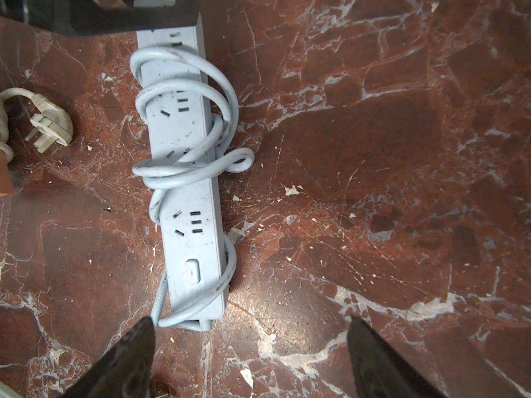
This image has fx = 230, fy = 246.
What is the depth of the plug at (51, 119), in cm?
23.0
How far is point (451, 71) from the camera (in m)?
0.170
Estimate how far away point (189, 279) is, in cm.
16.8
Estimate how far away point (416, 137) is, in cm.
17.5
